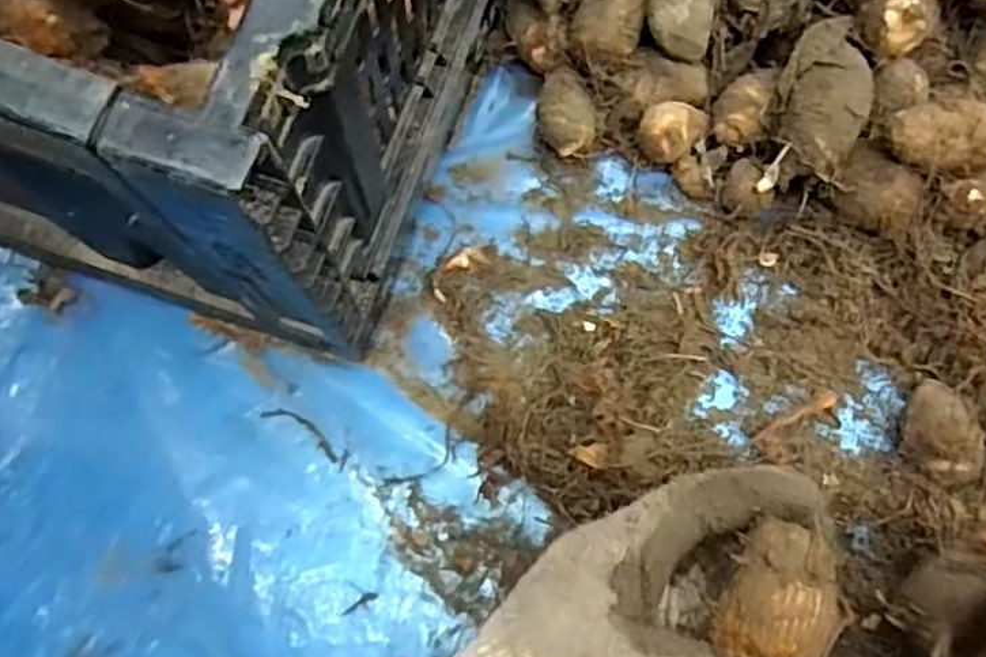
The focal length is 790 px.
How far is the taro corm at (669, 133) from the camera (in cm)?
41.1
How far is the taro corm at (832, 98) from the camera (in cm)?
38.9
